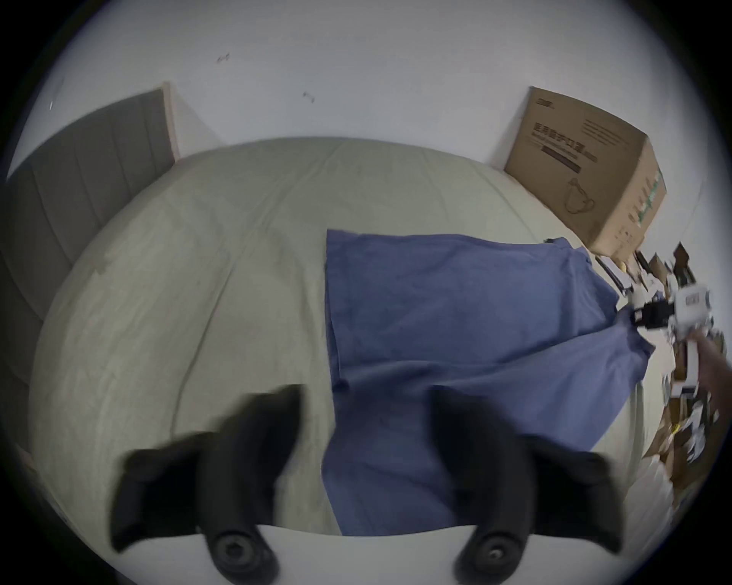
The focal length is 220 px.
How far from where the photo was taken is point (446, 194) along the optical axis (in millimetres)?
405

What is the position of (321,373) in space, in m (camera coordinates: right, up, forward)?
(-0.034, -0.061, 0.154)

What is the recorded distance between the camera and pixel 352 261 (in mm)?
234

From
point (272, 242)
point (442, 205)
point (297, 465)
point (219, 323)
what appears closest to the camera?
point (297, 465)

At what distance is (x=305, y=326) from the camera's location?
0.585 ft

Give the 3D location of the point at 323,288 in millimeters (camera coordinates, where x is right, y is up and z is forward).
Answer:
(-42, 4, 207)

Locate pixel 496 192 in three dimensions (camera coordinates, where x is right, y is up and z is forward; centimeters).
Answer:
(37.0, 28.7, 50.2)

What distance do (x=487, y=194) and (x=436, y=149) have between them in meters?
0.47

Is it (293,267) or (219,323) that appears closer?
(219,323)

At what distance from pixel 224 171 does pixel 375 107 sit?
23.25 inches

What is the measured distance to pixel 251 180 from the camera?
1.189ft

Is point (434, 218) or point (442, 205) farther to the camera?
point (442, 205)

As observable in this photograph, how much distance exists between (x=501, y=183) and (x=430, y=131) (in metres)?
0.37

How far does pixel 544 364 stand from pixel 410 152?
2.313 ft

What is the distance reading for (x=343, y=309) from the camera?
0.634 ft

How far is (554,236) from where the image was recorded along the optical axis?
40.6cm

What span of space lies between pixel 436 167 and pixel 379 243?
0.45 m

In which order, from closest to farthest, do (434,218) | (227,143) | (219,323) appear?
(219,323), (434,218), (227,143)

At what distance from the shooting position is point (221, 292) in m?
0.19

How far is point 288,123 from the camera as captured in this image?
61.6 cm

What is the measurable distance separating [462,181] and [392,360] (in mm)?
535

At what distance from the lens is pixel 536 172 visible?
2.086 ft
